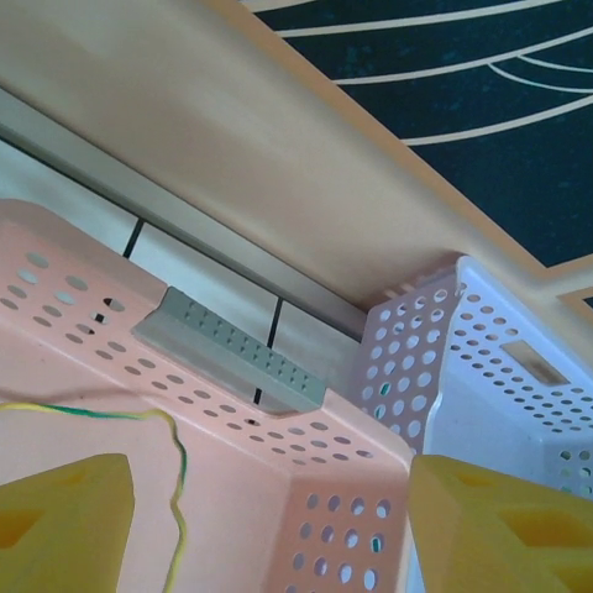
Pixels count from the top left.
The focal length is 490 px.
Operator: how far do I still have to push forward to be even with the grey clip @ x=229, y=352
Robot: 89 mm
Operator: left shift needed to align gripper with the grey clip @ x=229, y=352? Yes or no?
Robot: yes
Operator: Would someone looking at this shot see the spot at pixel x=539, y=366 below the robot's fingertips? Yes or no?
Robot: no
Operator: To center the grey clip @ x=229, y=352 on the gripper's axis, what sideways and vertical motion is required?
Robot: left by 15 mm, down by 29 mm
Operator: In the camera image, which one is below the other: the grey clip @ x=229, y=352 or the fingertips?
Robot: the fingertips
